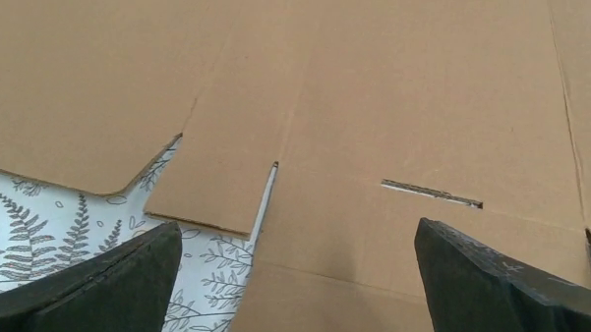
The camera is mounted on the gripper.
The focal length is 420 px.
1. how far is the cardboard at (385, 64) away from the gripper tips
about 18.5 centimeters
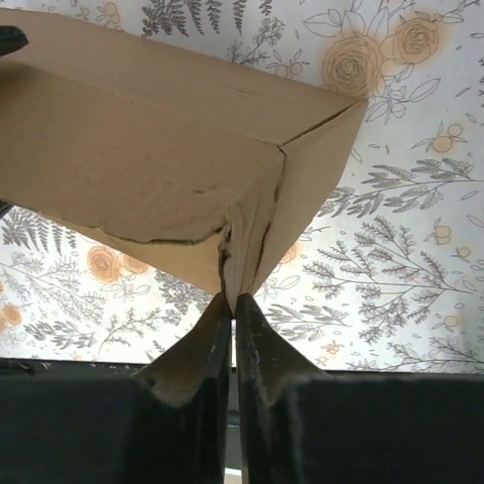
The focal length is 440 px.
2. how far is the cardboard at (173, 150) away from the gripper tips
about 5.4 centimeters
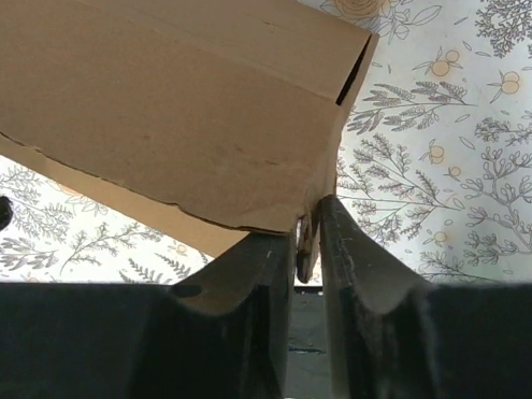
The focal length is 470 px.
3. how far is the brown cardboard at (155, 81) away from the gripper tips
about 6.4 centimeters
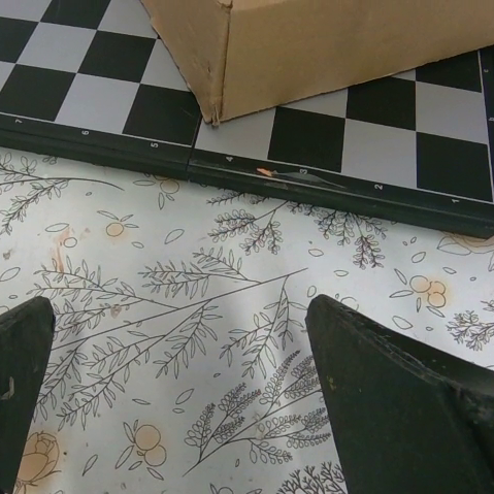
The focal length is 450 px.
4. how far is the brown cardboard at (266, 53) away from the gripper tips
about 11.8 centimeters
